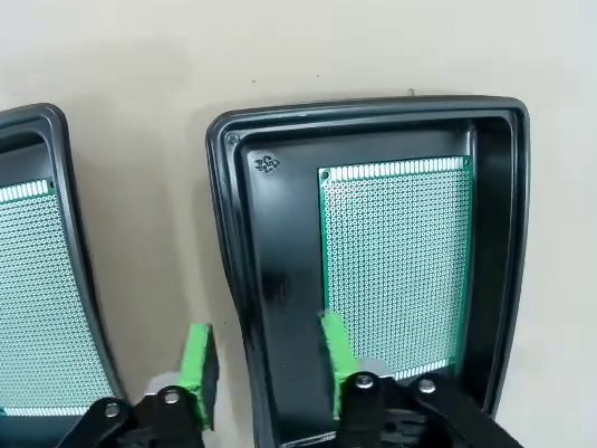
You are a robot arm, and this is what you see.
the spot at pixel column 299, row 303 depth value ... 18.4cm
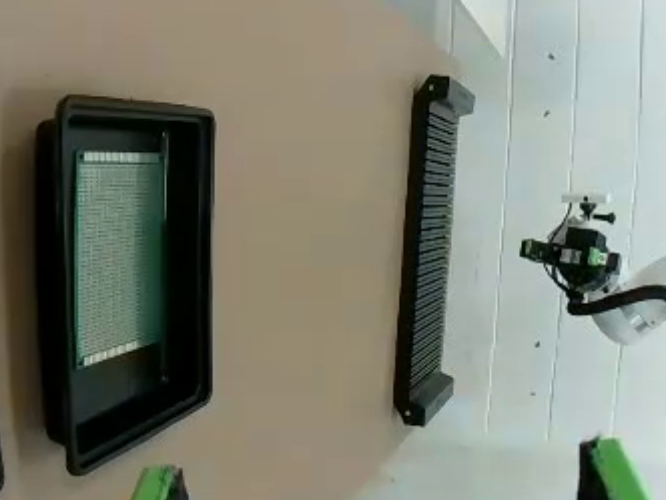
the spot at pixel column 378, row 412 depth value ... 92.6cm
